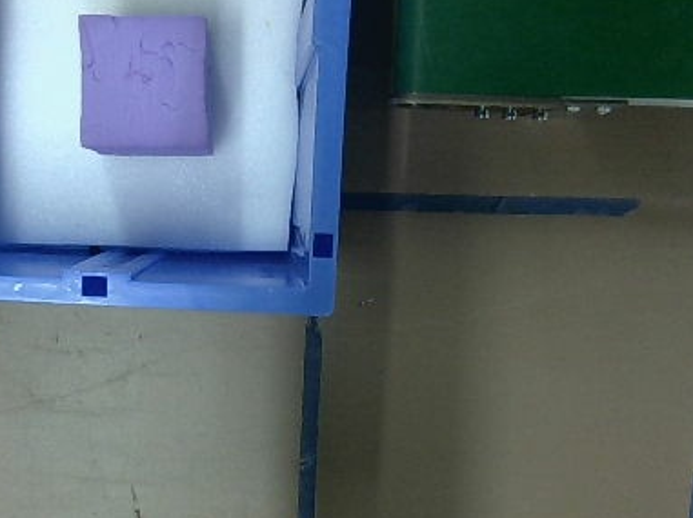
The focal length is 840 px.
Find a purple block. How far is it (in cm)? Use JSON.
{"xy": [146, 82], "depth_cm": 38.4}
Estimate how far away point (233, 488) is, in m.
0.510
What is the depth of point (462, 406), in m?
0.500
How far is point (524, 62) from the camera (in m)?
0.397
